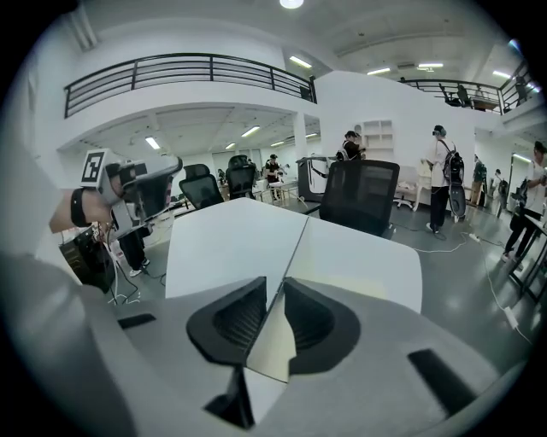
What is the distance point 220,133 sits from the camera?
399.2 cm

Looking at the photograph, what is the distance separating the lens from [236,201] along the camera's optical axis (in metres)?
1.02

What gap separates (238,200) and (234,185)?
1.908ft

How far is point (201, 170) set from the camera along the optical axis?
1.34 metres

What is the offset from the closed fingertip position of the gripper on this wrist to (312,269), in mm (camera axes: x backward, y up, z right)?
(-183, -80, 99)

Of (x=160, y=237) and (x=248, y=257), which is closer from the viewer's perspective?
(x=248, y=257)

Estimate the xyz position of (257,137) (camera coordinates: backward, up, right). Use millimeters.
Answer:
(-5005, 3286, -715)

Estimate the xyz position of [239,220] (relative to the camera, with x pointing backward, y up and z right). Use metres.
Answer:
(-0.639, -0.032, -0.176)

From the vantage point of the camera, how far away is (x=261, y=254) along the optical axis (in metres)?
0.37

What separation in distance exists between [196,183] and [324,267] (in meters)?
1.46

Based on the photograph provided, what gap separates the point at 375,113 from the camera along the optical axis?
79.22 inches

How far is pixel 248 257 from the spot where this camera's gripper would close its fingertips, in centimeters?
27.7

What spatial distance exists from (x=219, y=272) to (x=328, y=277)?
277 mm

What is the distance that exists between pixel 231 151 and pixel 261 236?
21.213ft

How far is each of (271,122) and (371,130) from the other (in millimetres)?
3236

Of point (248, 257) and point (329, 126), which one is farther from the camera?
point (329, 126)

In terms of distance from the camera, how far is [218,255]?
1.272 ft

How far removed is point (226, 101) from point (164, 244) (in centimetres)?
359.0

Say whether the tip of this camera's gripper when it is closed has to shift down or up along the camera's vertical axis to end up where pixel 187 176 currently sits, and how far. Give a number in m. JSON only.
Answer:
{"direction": "up", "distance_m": 0.459}

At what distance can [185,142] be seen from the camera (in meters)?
3.88

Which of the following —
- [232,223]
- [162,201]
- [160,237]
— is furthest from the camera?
[160,237]

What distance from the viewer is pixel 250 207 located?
0.82m

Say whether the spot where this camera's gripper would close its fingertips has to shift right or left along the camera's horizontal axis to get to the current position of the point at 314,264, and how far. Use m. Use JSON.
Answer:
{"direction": "right", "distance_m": 0.107}

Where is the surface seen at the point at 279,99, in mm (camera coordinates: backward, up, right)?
(-2472, 2765, 132)

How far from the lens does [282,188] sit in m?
3.29

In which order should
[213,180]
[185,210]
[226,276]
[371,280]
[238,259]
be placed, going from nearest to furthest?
[371,280] → [226,276] → [238,259] → [213,180] → [185,210]

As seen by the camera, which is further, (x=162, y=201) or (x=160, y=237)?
(x=160, y=237)
